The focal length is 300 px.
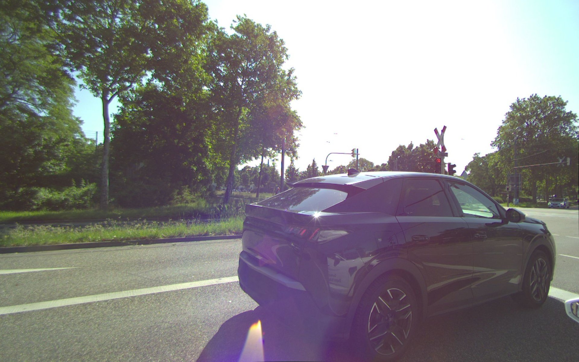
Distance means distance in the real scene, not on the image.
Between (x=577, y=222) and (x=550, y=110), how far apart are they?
47211 mm

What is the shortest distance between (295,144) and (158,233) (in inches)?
1265

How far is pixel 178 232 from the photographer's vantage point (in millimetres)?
7805

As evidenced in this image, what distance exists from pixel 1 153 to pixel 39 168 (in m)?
1.62

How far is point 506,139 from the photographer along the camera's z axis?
173 ft

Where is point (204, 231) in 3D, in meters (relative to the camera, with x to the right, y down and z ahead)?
(-2.39, 1.28, 8.13)

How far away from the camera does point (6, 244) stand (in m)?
6.02

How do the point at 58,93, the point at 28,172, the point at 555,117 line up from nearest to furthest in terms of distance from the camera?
the point at 28,172 < the point at 58,93 < the point at 555,117

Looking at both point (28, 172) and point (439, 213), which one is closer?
point (439, 213)

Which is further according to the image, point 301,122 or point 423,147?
point 423,147

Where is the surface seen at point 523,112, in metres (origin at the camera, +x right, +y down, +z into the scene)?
(38.83, -11.32, 49.86)

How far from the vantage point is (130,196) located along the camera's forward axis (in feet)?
63.6

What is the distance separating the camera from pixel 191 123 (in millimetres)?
23611

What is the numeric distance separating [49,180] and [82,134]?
60.6m

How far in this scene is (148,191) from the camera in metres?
20.7

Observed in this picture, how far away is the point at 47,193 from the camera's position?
53.2 ft

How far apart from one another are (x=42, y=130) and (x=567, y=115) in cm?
6837

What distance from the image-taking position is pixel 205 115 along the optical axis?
24601mm

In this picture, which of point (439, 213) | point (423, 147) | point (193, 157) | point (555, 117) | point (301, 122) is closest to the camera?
point (439, 213)

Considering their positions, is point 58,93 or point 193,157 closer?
point 58,93

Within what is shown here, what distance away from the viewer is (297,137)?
35.0 m

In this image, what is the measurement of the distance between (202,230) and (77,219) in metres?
8.90

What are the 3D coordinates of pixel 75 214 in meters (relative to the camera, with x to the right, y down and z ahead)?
(-9.84, 1.38, 13.48)
